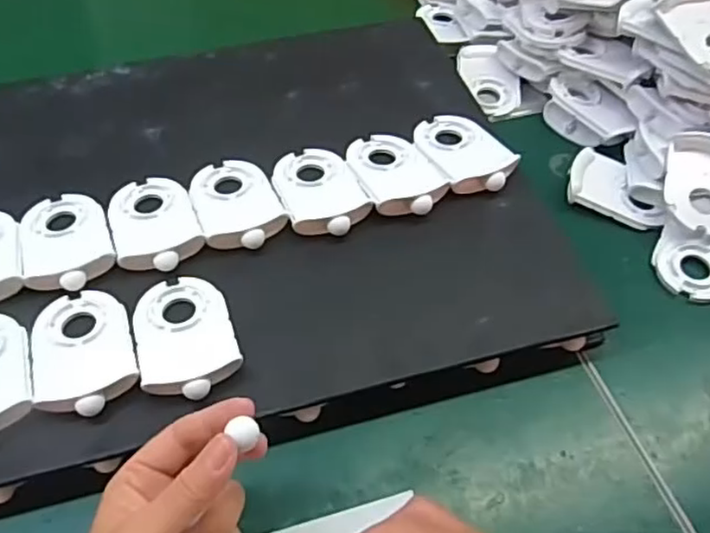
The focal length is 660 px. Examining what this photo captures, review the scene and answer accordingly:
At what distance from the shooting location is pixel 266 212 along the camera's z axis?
18.17 inches

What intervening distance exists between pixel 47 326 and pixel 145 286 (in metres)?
0.064

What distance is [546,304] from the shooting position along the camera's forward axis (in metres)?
0.435

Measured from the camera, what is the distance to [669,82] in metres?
0.537

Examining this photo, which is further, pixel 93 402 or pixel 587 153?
pixel 587 153

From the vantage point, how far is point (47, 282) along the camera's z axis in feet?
1.376

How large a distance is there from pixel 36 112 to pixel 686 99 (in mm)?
532

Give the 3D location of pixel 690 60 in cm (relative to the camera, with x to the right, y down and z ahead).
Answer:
(25.4, -15.7, 50.9)

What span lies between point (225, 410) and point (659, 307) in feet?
1.057

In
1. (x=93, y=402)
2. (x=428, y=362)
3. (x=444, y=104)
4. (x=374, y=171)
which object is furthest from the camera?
(x=444, y=104)

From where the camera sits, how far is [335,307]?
0.431 meters

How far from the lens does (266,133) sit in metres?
0.522

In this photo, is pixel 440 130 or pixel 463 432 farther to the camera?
pixel 440 130

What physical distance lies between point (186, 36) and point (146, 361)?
1.205 meters

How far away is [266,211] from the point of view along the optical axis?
0.463m

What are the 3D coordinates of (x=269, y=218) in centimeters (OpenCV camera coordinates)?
(-6.0, -3.3, 45.6)

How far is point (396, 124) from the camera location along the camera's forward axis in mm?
530

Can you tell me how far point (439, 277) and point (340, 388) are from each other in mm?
103

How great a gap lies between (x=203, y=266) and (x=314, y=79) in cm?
21.9

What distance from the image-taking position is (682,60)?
51.7 centimetres

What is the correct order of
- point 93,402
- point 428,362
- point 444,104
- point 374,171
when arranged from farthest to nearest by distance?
1. point 444,104
2. point 374,171
3. point 428,362
4. point 93,402

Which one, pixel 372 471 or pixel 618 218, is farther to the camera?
pixel 618 218

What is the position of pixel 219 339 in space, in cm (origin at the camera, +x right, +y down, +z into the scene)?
(-8.4, 4.5, 40.1)
